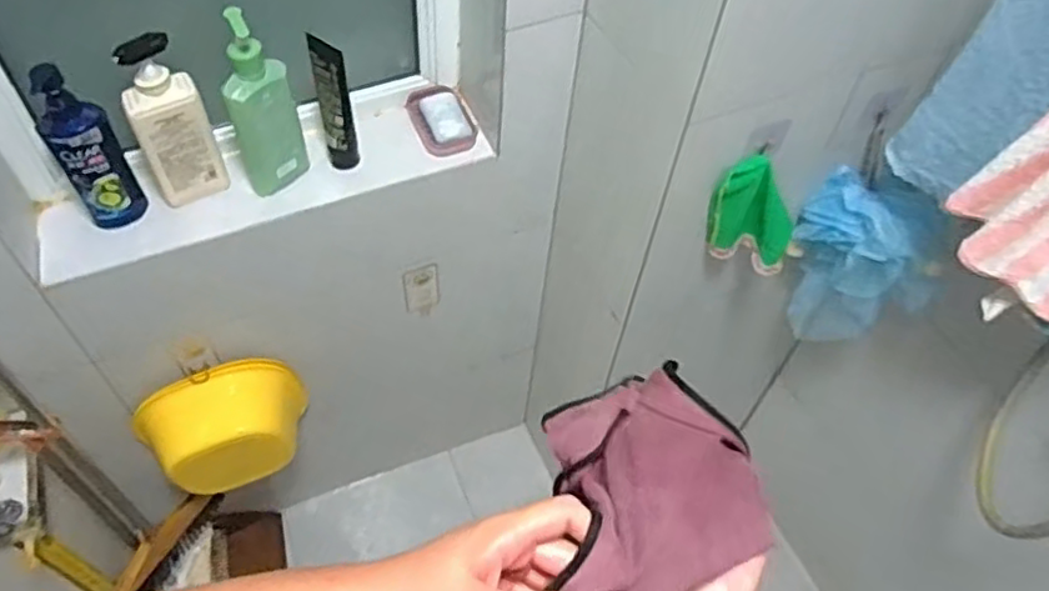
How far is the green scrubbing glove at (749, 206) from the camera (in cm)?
92.8
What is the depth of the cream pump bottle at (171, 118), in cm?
96.8
